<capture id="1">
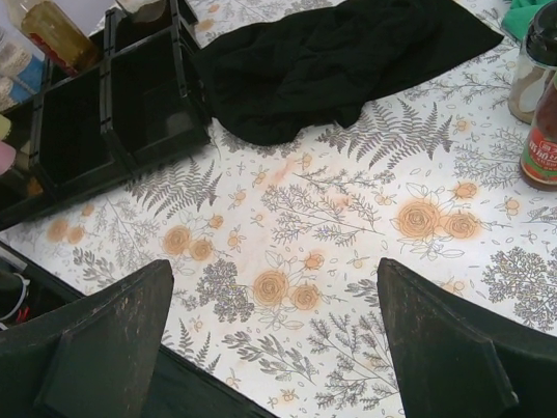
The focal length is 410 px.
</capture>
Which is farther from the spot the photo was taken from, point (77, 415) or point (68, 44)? Point (68, 44).
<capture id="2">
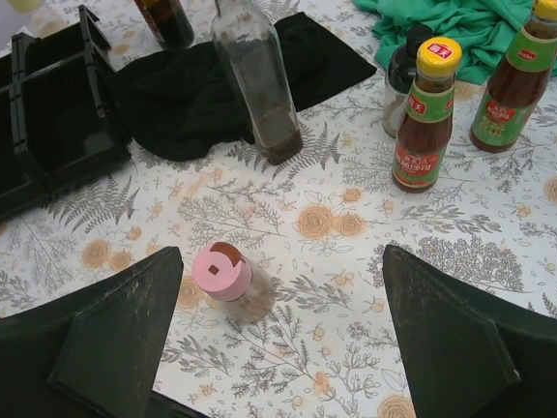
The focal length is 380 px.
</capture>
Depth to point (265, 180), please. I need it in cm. 49.7cm.
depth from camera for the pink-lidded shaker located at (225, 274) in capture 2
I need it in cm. 33.4cm.
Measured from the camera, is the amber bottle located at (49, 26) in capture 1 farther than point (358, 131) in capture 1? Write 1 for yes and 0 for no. 1
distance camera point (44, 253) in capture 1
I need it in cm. 58.5cm.
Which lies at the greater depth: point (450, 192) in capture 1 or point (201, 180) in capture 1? Point (201, 180) in capture 1.
